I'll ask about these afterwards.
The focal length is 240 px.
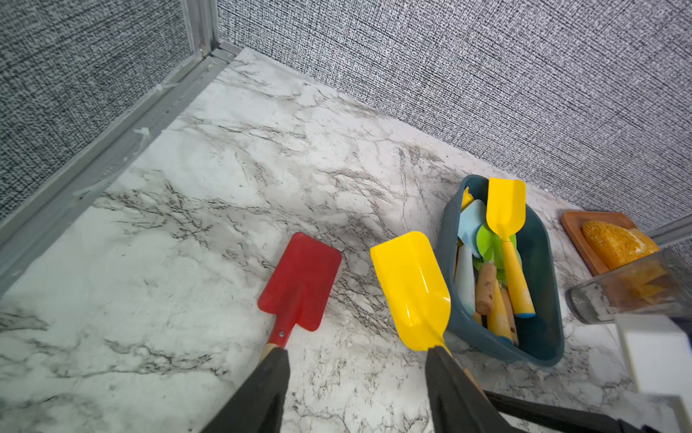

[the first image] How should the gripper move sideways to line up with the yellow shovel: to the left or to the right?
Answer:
Right
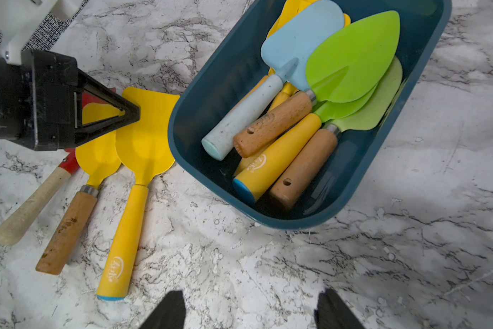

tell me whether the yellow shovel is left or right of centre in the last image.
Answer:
Left
